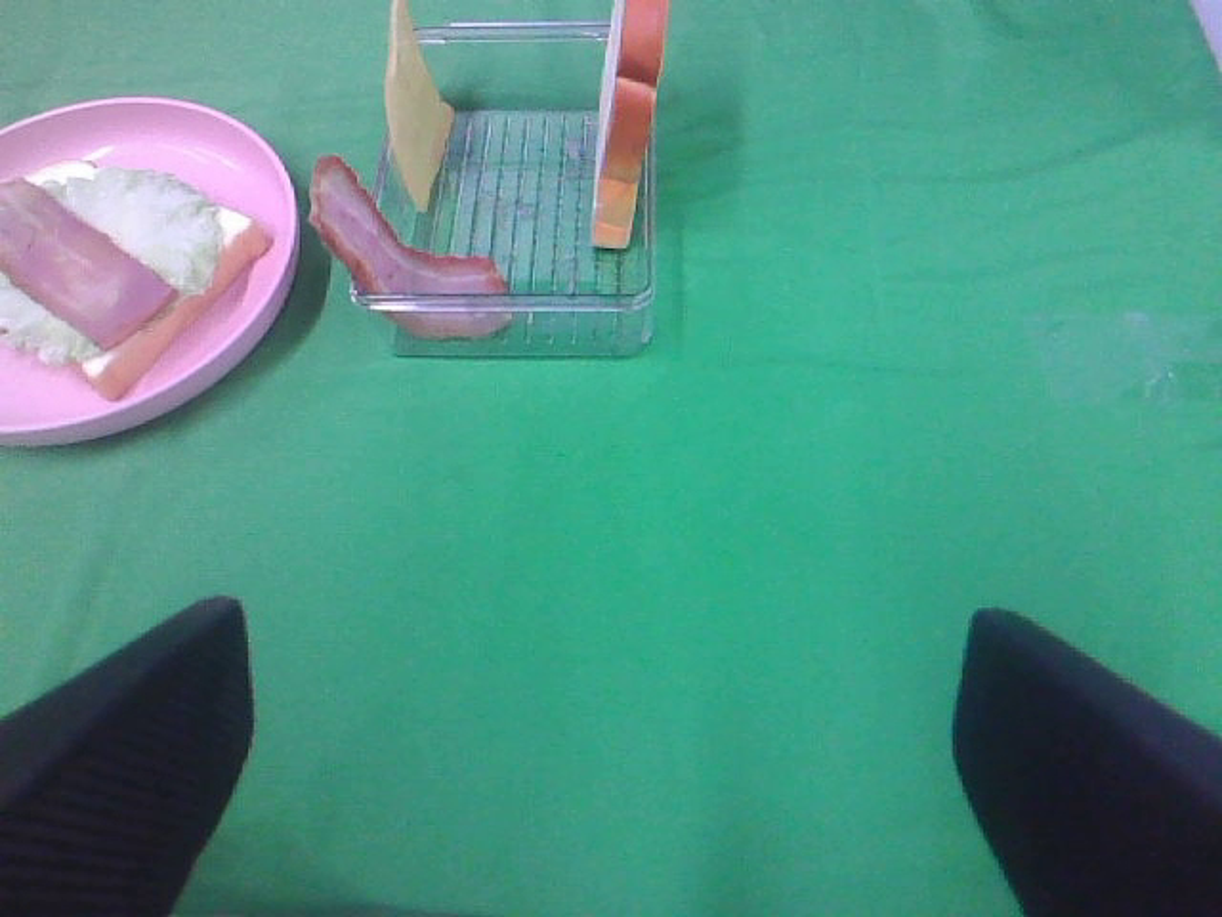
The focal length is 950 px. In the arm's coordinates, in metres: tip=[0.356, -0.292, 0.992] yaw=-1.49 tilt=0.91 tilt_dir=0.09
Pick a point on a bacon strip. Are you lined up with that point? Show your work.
Bacon strip: at (58, 258)
Spot straight below the gripper: (604, 884)
Gap right in the picture ≈ -0.250 m
Gap up in the picture ≈ 0.260 m
Picture right, in the arm's axes = (cos(yaw), sin(yaw)) = (cos(-1.49), sin(-1.49)) = (0.081, -0.997)
Picture up, in the arm's axes = (-sin(yaw), cos(yaw)) = (0.997, 0.081)
Move = gap right × picture right + gap up × picture up = -0.250 × (0.081, -0.997) + 0.260 × (0.997, 0.081) = (0.239, 0.270) m
Goal = tip + move = (0.356, -0.292) + (0.239, 0.270) = (0.595, -0.022) m
Length of the move = √(0.239² + 0.270²) = 0.361 m
Lined up (within 0.02 m)? 0.361 ≥ 0.02, so no
